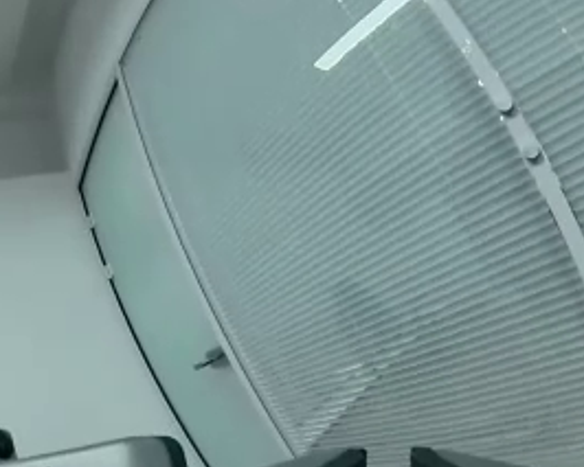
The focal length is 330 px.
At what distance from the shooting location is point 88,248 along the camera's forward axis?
2.189 meters

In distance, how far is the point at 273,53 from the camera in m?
0.962

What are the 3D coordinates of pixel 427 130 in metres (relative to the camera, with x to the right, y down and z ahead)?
(0.287, -0.238, 0.692)

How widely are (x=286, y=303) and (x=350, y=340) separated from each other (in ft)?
0.821

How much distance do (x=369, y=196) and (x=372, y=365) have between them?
1.542 feet

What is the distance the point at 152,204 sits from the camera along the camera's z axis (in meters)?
1.568

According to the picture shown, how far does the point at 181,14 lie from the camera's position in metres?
1.257

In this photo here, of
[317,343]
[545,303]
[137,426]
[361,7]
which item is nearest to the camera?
[545,303]

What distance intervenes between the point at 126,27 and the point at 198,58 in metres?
0.682

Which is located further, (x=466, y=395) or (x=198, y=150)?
(x=198, y=150)

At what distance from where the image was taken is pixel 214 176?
120.7 cm

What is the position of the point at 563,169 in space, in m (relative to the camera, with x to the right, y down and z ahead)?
(0.502, -0.145, 0.501)

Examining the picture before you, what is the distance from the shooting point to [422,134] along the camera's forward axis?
0.699 meters

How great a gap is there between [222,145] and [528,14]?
94.3cm

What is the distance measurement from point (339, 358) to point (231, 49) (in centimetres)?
104.3

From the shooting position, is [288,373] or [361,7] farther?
[288,373]

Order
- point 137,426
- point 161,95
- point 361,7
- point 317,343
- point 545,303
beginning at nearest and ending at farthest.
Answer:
point 545,303, point 361,7, point 317,343, point 161,95, point 137,426

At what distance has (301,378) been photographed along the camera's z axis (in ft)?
3.492

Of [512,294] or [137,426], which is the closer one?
[512,294]

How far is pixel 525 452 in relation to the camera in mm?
570

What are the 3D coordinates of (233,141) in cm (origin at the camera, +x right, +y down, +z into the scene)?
(-19.3, -29.9, 111.5)

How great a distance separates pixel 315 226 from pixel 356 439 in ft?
2.325

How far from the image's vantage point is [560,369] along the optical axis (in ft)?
1.689
